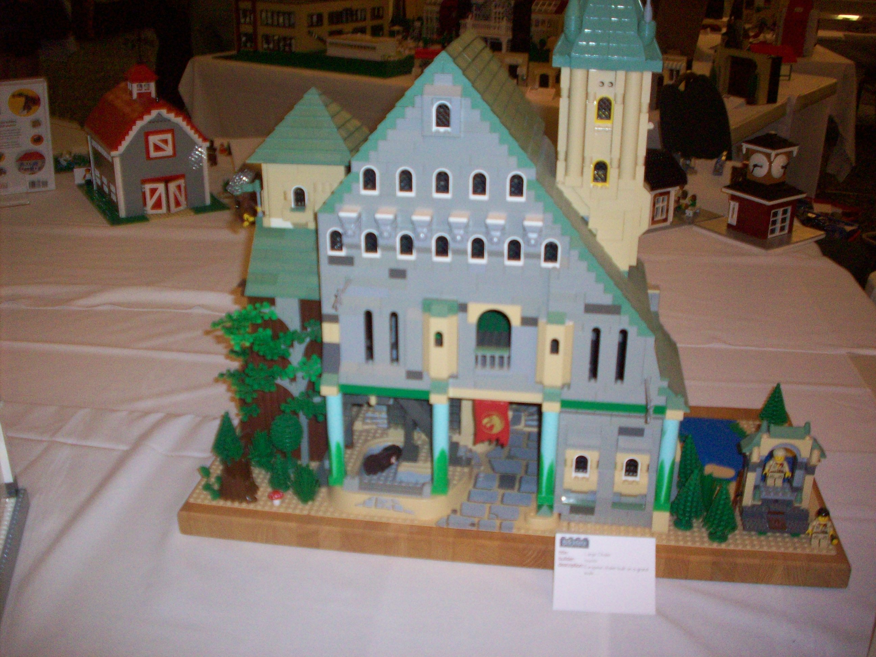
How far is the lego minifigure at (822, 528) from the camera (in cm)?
88.1
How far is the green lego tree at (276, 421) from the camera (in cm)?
95.1
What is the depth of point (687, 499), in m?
0.891
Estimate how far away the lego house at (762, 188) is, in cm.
185.4
